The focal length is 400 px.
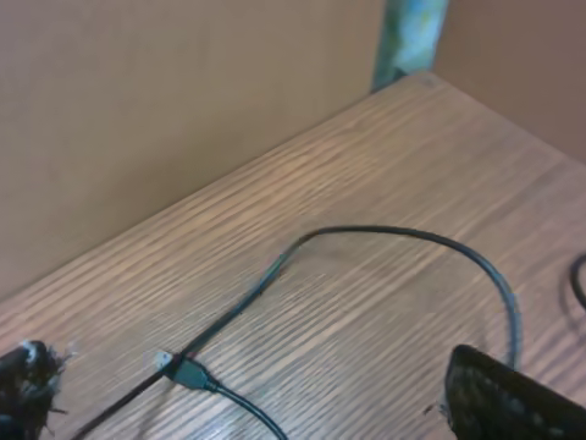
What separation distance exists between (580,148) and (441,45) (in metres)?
0.15

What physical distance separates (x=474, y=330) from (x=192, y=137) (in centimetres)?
24.6

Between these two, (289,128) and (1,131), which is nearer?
(1,131)

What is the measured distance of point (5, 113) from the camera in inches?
8.36

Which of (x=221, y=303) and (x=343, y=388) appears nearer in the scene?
(x=343, y=388)

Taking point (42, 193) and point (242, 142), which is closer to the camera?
point (42, 193)

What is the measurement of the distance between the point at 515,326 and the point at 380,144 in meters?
0.18

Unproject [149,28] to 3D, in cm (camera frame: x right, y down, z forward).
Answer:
(-8.9, -11.8, 23.5)

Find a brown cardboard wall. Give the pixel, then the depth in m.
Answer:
(114, 110), 0.254 m

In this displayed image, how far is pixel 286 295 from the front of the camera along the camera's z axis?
0.955ft

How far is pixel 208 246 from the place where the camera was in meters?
0.32

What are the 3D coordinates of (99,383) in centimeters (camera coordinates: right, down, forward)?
(-13.2, 11.1, 25.8)

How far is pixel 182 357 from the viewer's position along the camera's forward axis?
10.47 inches

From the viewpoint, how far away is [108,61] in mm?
231

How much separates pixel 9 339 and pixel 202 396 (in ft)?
0.52

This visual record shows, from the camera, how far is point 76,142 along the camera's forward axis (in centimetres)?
25.0

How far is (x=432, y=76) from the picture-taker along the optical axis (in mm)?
423

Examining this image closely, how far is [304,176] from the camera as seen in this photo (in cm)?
35.5
